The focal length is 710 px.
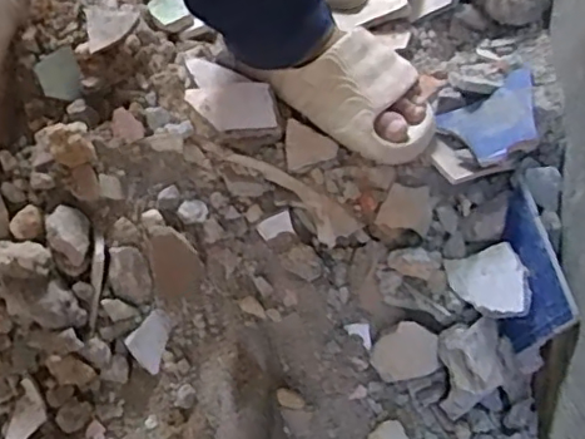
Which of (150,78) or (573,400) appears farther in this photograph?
(150,78)

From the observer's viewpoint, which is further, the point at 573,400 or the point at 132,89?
the point at 132,89

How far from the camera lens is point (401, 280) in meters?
0.767

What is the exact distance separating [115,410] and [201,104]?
0.340 m

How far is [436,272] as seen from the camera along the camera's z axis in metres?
0.751

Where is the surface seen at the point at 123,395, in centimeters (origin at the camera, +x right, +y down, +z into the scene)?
(-18.3, 19.0, 77.0)

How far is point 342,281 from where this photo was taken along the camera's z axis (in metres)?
0.787

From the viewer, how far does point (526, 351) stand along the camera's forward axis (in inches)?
27.75

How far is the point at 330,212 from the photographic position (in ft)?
2.475

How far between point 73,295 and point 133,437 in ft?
0.535

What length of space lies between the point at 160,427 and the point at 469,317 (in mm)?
346

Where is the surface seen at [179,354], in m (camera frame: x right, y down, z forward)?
(-0.124, 0.148, 0.780)

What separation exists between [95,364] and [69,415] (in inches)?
2.29

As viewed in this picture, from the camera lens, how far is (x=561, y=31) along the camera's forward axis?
0.794 m

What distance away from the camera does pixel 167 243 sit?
0.769 meters

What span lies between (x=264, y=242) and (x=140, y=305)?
15.1cm

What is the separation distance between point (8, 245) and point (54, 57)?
0.218 meters

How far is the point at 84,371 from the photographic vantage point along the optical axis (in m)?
0.746

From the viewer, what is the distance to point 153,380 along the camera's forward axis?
77.8 cm

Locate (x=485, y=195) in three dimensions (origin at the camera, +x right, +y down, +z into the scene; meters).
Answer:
(0.213, -0.027, 0.775)

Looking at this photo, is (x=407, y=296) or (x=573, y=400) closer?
(x=573, y=400)
